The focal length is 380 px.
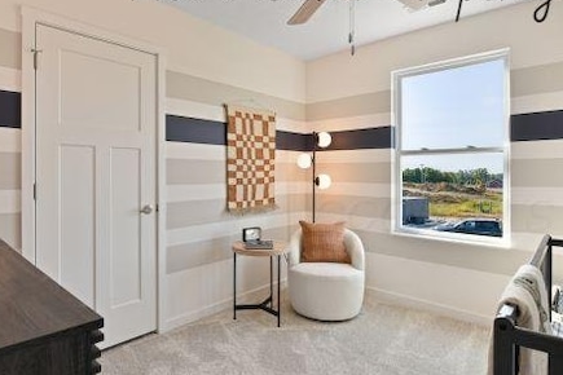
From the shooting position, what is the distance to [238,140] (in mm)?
3301

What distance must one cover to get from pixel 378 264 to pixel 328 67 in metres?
2.03

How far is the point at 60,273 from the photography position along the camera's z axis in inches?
88.0

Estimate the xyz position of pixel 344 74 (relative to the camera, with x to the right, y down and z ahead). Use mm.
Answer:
(625, -1145, 3794)

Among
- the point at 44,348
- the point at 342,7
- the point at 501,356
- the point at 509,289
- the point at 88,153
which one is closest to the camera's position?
the point at 44,348

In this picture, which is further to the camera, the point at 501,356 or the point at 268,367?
the point at 268,367

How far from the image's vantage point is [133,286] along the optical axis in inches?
104

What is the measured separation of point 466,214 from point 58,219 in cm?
304

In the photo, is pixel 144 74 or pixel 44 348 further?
pixel 144 74

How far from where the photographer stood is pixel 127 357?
2424 mm

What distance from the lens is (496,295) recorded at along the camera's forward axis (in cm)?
307

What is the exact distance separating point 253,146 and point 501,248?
2.14 metres

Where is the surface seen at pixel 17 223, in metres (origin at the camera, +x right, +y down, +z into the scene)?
(-1.48, 0.20, 2.02)

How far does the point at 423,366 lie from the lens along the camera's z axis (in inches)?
97.2

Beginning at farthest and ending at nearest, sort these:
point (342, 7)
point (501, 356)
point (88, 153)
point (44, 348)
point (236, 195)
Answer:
point (236, 195)
point (342, 7)
point (88, 153)
point (501, 356)
point (44, 348)

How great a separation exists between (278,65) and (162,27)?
137 cm

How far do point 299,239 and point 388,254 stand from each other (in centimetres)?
86

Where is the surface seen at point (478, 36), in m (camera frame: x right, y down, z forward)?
(1.54, -1.20, 3.04)

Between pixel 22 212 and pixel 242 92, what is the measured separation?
2004mm

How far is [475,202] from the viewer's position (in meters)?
3.19

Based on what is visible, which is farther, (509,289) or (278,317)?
(278,317)

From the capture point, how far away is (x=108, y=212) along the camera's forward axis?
8.10 feet

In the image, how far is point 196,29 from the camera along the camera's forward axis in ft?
9.58
